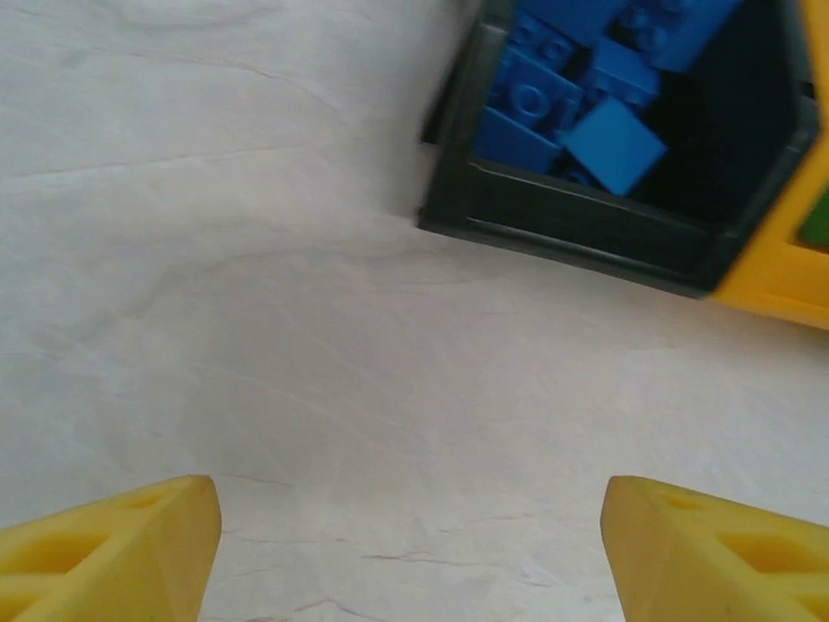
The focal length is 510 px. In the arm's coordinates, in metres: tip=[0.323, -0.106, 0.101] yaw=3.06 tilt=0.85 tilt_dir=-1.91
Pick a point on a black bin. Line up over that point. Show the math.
Black bin: pixel (570, 233)
Going straight down, the gripper lands at: (340, 504)
Offset right in the image ≈ 0.071 m
Offset up in the image ≈ 0.089 m
Image right, in the arm's axes = (cos(yaw), sin(yaw)) = (cos(3.06), sin(3.06)) = (-0.997, 0.082)
Image up, in the arm's axes = (-sin(yaw), cos(yaw)) = (-0.082, -0.997)
Move = offset right × image right + offset up × image up = 0.071 × (-0.997, 0.082) + 0.089 × (-0.082, -0.997) = (-0.078, -0.083) m
Target = tip + move = (0.323, -0.106) + (-0.078, -0.083) = (0.245, -0.189) m
Distance to move = √((-0.078)² + (-0.083)²) = 0.114 m
Lined up to begin with (within 0.02 m)? 0.114 ≥ 0.02, so no
